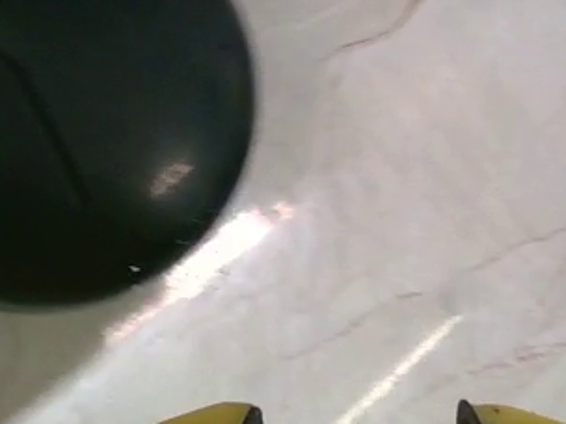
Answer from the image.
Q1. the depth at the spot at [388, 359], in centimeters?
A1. about 14.6 centimeters

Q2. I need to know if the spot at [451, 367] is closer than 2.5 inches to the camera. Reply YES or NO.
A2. NO

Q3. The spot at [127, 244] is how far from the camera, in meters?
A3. about 0.088 meters

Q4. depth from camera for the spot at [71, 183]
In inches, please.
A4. about 3.2 inches

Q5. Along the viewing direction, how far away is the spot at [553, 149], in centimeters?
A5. about 16.4 centimeters

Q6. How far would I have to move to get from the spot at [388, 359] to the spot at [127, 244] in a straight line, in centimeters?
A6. about 7.4 centimeters

